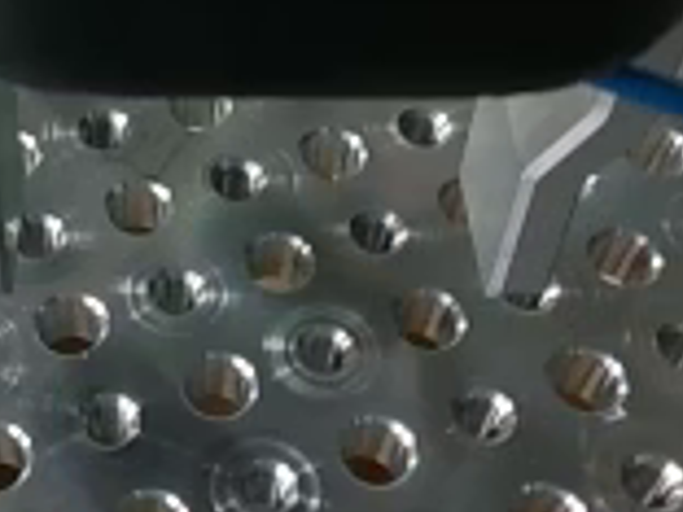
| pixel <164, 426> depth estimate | 15.7 cm |
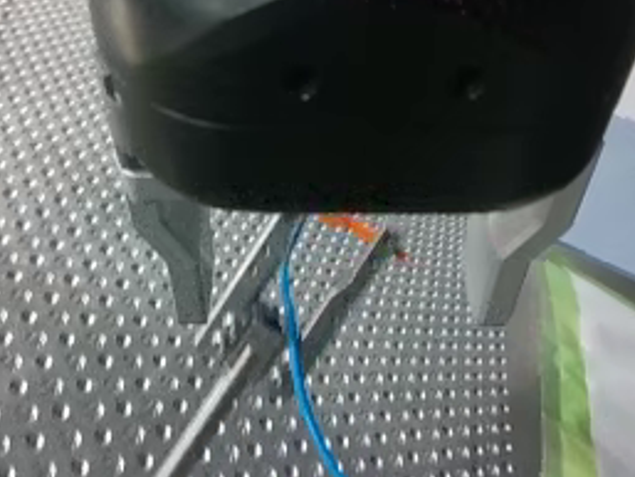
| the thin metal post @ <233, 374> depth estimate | 21.3 cm |
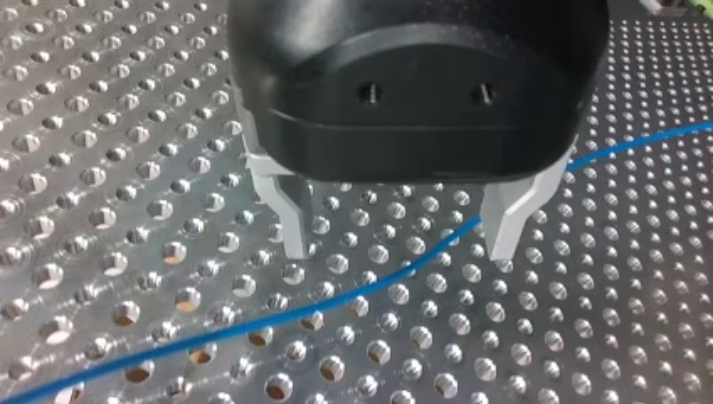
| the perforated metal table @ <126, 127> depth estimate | 21.6 cm |
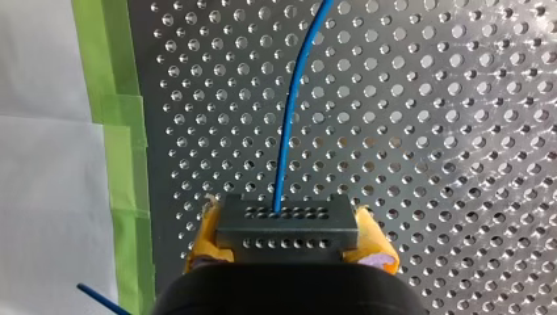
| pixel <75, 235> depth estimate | 40.4 cm |
